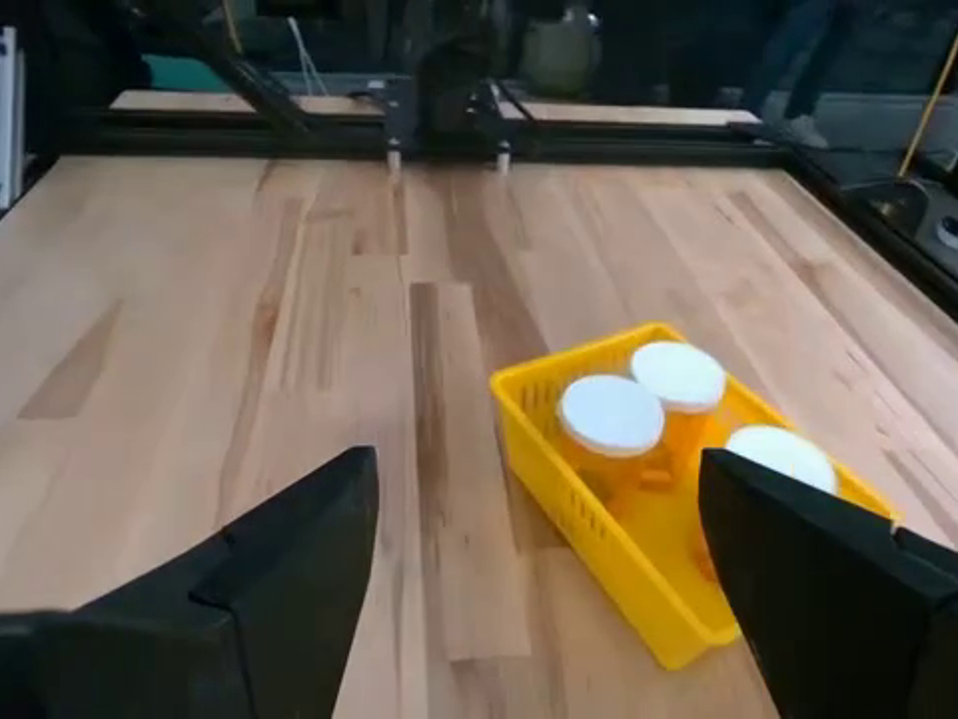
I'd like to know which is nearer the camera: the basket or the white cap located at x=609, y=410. The basket.
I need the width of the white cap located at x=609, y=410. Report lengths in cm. 4.5 centimetres.
